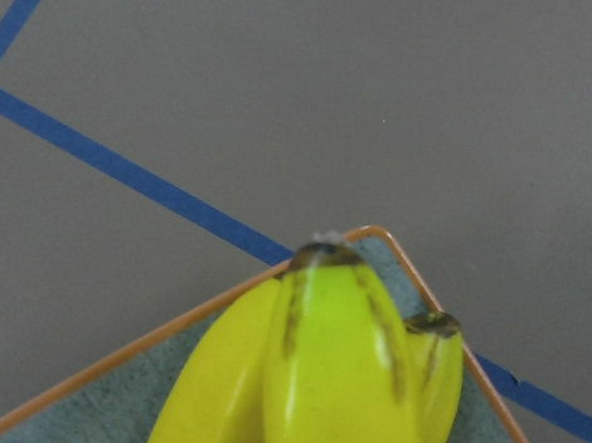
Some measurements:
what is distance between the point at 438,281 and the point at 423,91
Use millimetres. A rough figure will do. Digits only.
86
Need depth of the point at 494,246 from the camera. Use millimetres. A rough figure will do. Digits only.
253
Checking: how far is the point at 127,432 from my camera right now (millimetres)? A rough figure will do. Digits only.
189
